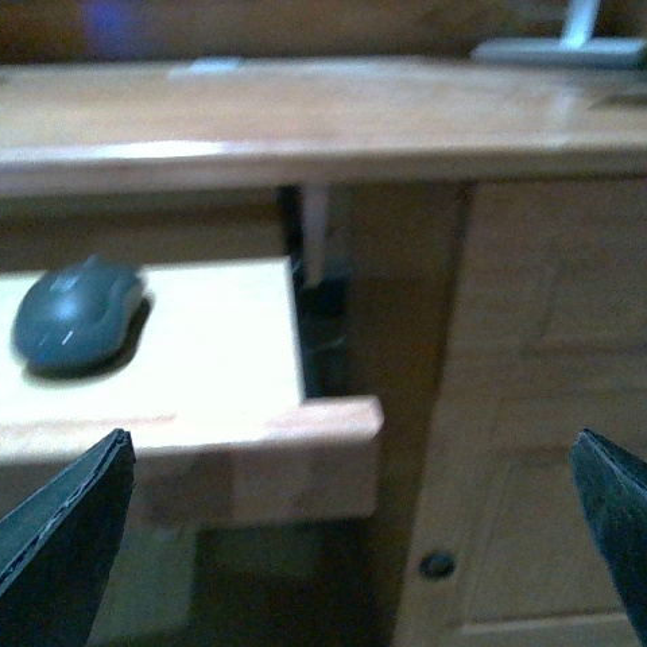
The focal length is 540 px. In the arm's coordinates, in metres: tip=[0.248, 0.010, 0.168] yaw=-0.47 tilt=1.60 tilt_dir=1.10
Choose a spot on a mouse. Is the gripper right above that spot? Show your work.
Mouse: pixel (74, 316)
Going straight down, the gripper lands: below the picture
Gap right in the picture ≈ -0.120 m
Gap up in the picture ≈ 0.151 m
Picture right, in the arm's axes = (cos(yaw), sin(yaw)) = (cos(-0.47), sin(-0.47)) = (0.892, -0.453)
Picture up, in the arm's axes = (-sin(yaw), cos(yaw)) = (0.453, 0.892)
Move = gap right * picture right + gap up * picture up = -0.120 * (0.892, -0.453) + 0.151 * (0.453, 0.892) = (-0.039, 0.189) m
Target = tip + move = (0.248, 0.010) + (-0.039, 0.189) = (0.209, 0.199) m
Distance to move = sqrt((-0.039)^2 + 0.189^2) = 0.193 m
Lined up (within 0.02 m)? 0.193 >= 0.02, so no
